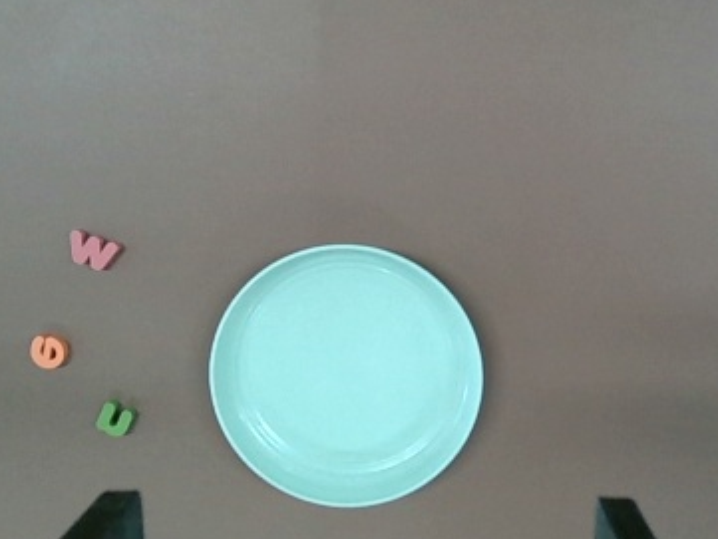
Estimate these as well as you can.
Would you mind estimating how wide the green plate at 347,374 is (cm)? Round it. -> 20
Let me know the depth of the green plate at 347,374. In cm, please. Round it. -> 58
